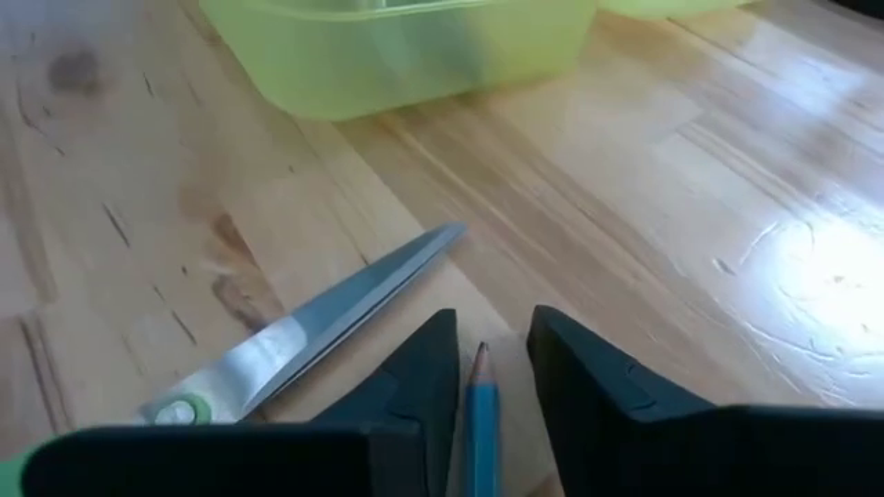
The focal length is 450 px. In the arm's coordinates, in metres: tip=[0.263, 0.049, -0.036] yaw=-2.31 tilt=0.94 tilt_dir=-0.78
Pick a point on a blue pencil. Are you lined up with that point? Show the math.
Blue pencil: at (479, 413)
Spot straight below the gripper: (493, 326)
Offset right in the picture ≈ -0.005 m
Offset up in the picture ≈ -0.023 m
Picture right, in the arm's axes = (cos(yaw), sin(yaw)) = (cos(-2.31), sin(-2.31)) = (-0.674, -0.739)
Picture up, in the arm's axes = (-sin(yaw), cos(yaw)) = (0.739, -0.674)
Move = offset right × picture right + offset up × picture up = -0.005 × (-0.674, -0.739) + (-0.023) × (0.739, -0.674) = (-0.014, 0.019) m
Target = tip + move = (0.263, 0.049) + (-0.014, 0.019) = (0.249, 0.068) m
Distance to move = √((-0.014)² + 0.019²) = 0.024 m
Lined up (within 0.02 m)? 0.024 ≥ 0.02, so no
